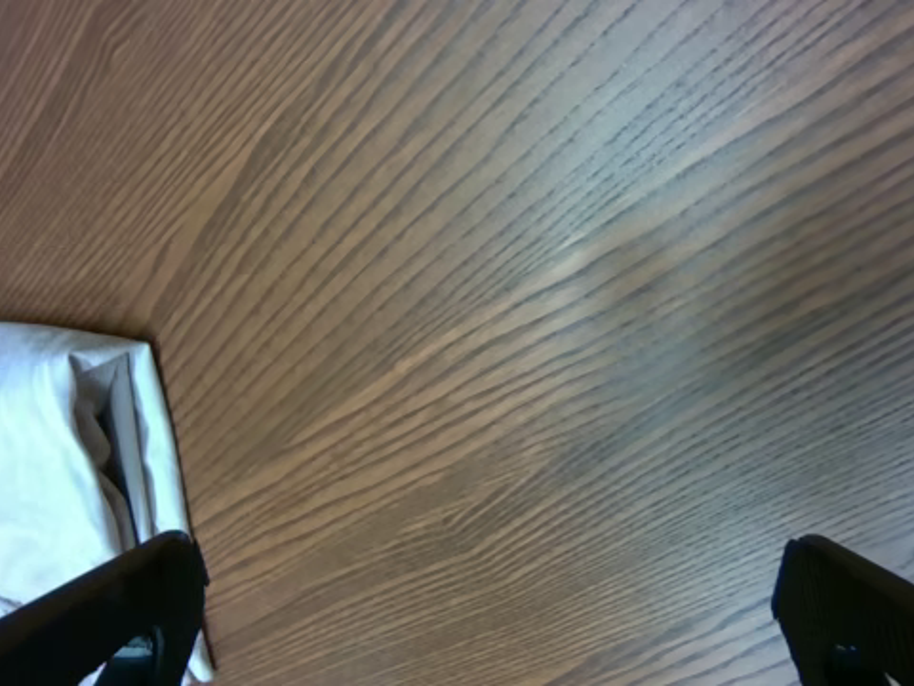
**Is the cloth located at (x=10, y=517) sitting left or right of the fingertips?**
left

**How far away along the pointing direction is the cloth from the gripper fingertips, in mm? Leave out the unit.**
223

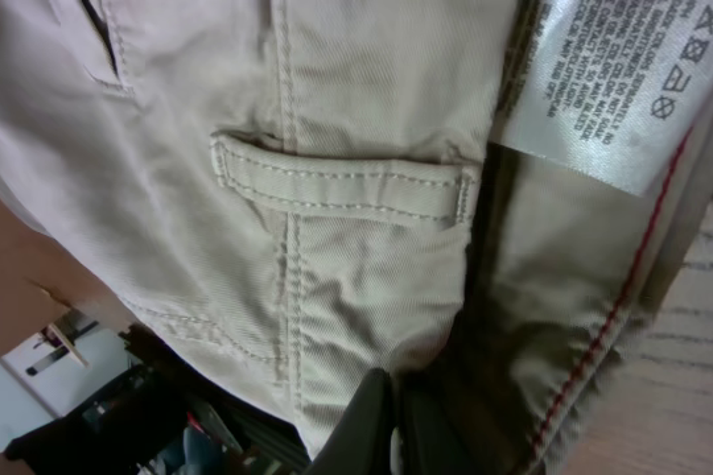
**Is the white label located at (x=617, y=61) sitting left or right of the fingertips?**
right

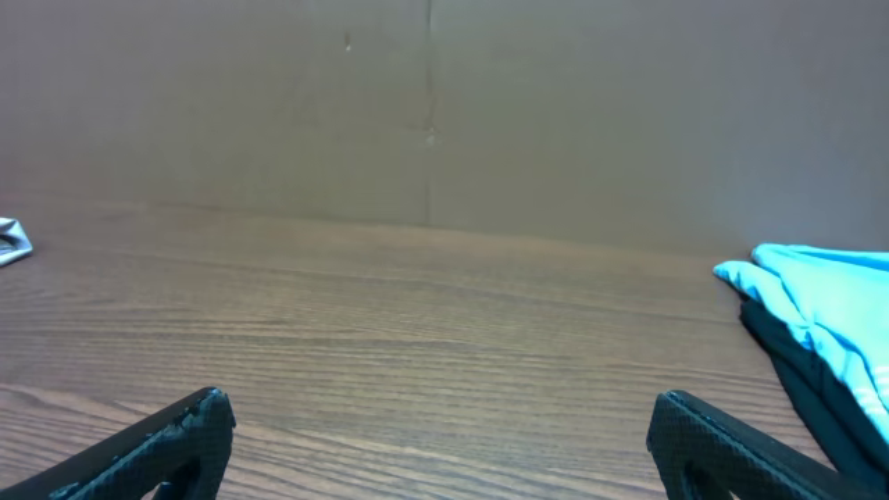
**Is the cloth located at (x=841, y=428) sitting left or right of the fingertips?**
right

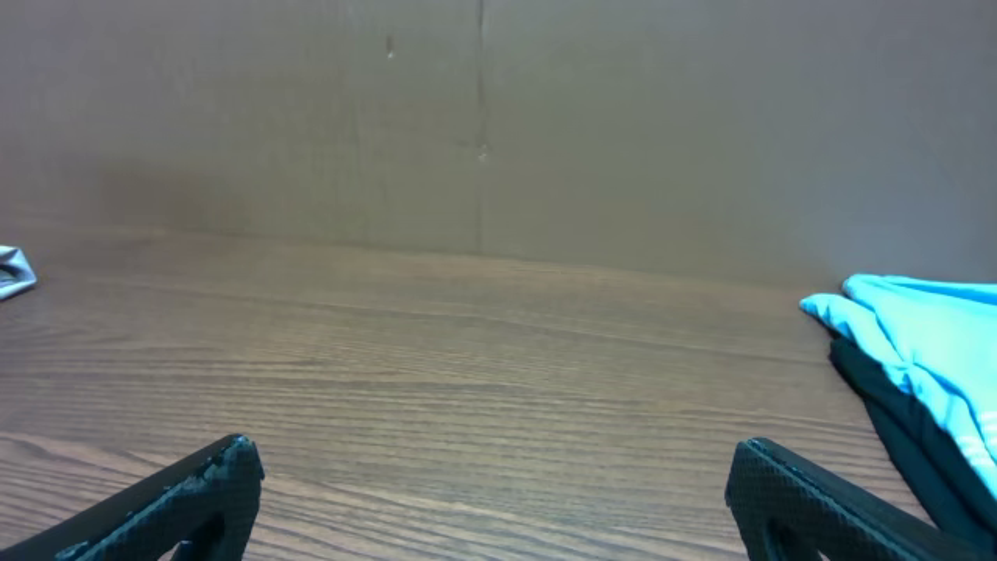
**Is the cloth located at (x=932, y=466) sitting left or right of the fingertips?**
right

